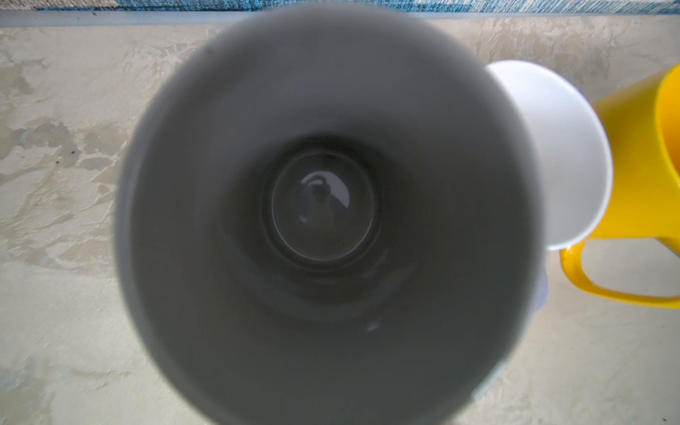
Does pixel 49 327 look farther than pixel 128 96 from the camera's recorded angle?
No

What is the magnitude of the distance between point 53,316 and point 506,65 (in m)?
0.30

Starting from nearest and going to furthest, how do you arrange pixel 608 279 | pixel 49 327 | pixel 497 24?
pixel 49 327
pixel 608 279
pixel 497 24

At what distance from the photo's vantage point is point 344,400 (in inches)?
2.80

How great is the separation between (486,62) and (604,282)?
0.684 ft

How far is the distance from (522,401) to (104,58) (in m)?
0.40

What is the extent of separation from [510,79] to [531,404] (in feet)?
0.71

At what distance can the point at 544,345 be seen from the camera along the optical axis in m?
0.19

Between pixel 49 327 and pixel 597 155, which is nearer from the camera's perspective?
pixel 597 155

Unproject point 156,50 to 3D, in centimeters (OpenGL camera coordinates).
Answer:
(-13.5, 11.5, -18.9)

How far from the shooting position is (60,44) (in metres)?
0.18

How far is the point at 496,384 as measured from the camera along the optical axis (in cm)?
17.9

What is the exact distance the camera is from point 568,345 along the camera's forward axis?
19.0 centimetres

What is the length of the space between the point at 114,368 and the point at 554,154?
290 mm

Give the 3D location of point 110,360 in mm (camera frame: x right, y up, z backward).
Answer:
(-138, -94, -152)

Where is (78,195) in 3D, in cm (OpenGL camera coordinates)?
(-17.3, 0.6, -16.6)

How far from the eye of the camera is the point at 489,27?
23.3 centimetres

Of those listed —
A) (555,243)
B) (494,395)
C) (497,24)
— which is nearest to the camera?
(555,243)

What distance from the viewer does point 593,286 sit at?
0.535 feet

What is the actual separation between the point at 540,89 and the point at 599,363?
0.22 metres

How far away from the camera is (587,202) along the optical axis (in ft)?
0.38

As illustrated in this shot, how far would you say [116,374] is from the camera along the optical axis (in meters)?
0.15

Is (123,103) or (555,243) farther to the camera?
(123,103)
